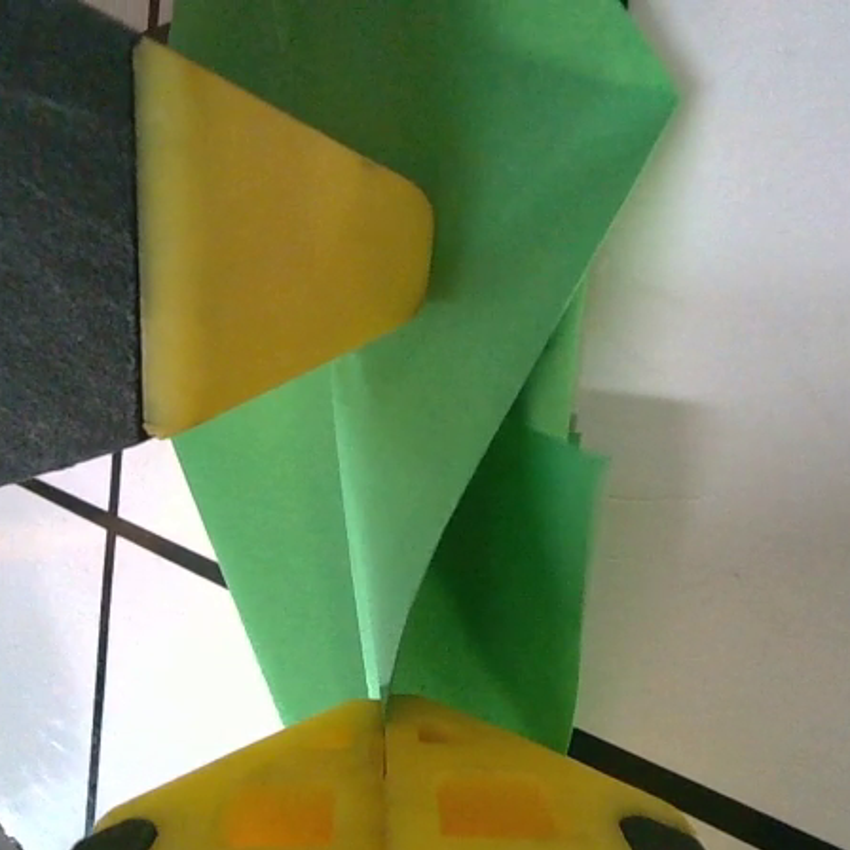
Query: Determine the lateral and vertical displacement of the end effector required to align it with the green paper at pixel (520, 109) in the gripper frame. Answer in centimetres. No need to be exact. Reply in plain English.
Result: Aligning the claw with the green paper at pixel (520, 109) in gripper coordinates takes 2 cm to the right and 7 cm up.
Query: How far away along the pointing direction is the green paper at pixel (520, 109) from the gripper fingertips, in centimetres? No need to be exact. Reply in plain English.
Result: Only counting the approach direction, the green paper at pixel (520, 109) is forward of the fingertip plane by 3 cm.
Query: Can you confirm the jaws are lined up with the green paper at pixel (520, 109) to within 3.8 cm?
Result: No.
